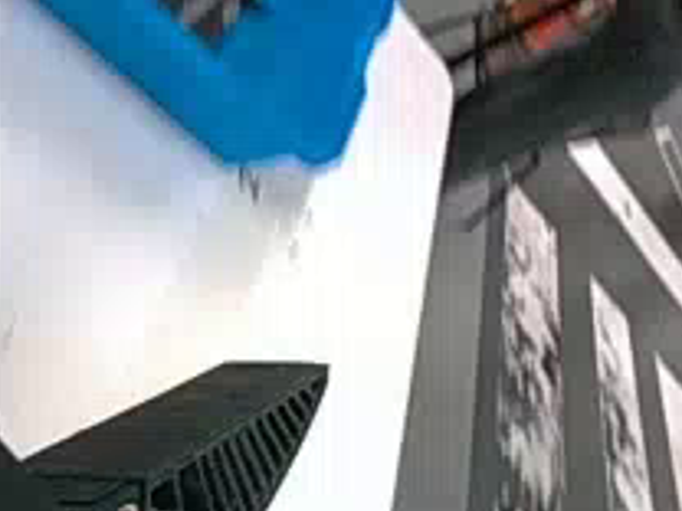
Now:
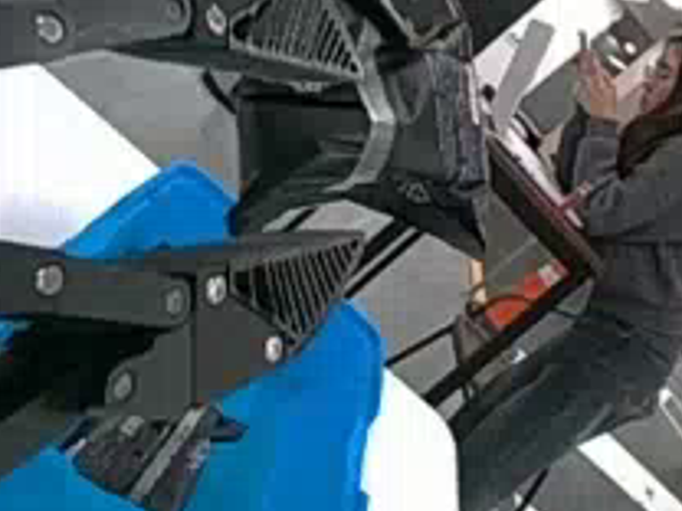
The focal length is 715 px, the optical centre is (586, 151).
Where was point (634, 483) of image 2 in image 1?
[614, 195]
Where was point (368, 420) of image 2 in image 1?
[376, 34]
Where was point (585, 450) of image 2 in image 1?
[577, 156]
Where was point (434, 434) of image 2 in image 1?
[437, 77]
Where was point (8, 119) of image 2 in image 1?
out of view
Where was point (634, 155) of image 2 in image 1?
out of view
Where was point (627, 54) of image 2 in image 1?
out of view
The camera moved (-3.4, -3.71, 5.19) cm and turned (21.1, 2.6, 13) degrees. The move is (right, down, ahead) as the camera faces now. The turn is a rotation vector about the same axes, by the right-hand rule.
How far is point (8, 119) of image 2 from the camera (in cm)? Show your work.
In image 1: out of view, so can't triangulate
Estimated depth ≈ 55.6 cm
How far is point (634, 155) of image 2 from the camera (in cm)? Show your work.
In image 1: out of view, so can't triangulate
Estimated depth ≈ 155.4 cm
